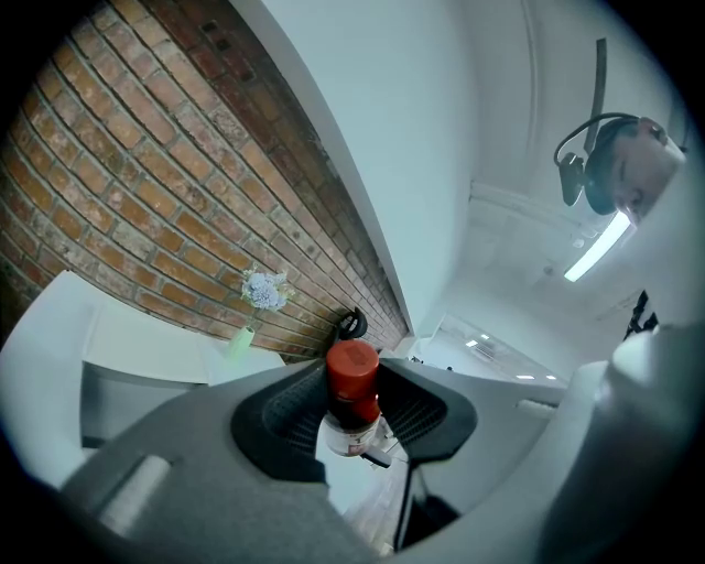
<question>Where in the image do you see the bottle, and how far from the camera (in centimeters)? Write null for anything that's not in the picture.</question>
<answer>(354, 389), 8.2 cm</answer>
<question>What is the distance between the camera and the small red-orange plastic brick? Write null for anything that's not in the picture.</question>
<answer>null</answer>
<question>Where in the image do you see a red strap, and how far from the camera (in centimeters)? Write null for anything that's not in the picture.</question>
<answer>null</answer>
